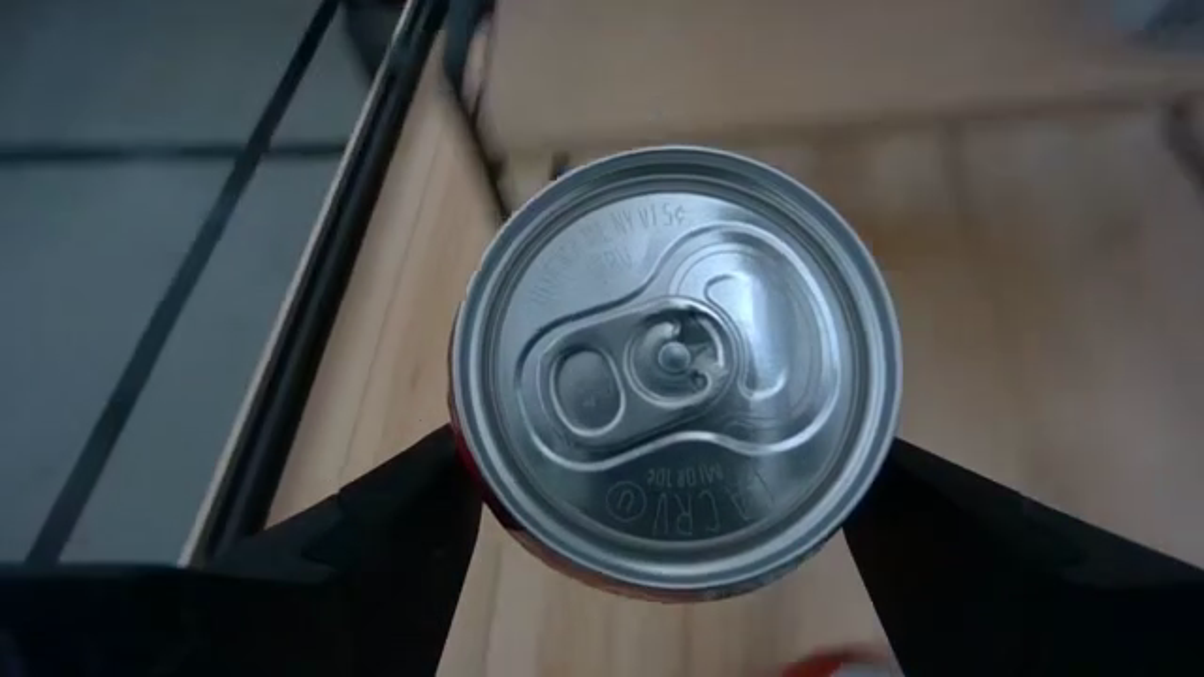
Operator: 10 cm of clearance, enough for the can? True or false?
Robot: true
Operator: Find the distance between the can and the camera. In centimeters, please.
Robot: ~8.2 cm
